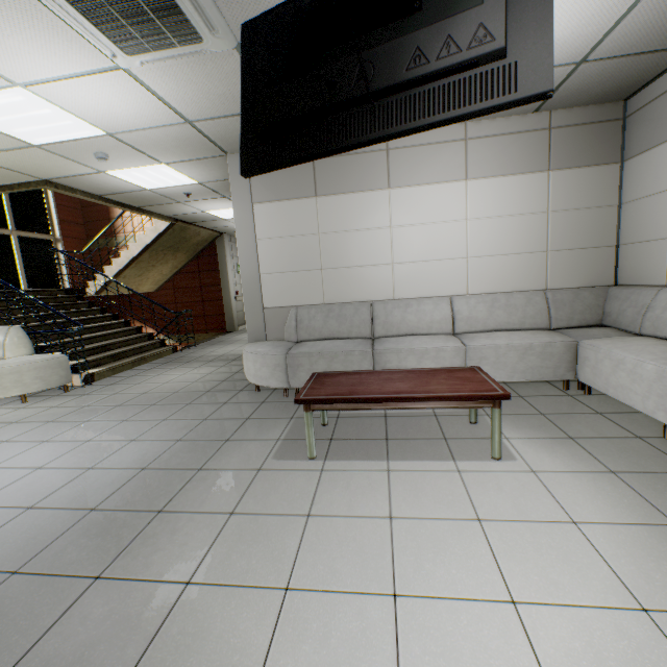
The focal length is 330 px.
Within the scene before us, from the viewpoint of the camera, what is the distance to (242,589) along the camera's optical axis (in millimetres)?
1584

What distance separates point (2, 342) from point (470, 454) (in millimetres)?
6756

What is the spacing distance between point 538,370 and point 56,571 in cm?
435

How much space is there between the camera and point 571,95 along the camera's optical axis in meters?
3.76

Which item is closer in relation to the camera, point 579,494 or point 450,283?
point 579,494

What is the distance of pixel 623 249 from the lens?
4.17 meters

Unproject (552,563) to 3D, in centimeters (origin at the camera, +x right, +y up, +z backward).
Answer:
(105, -110, -160)

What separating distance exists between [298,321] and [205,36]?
307cm

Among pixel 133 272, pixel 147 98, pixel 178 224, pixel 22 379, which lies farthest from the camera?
pixel 133 272

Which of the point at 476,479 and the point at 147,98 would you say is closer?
the point at 476,479

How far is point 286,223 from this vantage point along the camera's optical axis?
4762 millimetres

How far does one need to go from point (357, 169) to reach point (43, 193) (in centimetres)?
1126

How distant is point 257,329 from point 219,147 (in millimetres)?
2533

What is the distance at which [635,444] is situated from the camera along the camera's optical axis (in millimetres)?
2582

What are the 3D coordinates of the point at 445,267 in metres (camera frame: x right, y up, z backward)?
(1.54, 0.91, -4.57)

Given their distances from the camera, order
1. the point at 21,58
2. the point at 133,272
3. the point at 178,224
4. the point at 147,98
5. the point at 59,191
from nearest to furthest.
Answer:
the point at 21,58 → the point at 147,98 → the point at 59,191 → the point at 178,224 → the point at 133,272

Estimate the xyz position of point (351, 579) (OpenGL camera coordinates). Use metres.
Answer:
(0.09, -1.18, -1.59)

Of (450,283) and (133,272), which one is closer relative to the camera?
(450,283)

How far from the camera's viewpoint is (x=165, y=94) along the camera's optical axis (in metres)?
3.18

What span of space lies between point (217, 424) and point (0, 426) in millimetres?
2765

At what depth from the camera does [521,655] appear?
1.23m

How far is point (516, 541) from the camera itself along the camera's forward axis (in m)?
1.75

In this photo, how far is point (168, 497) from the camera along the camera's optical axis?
234 cm
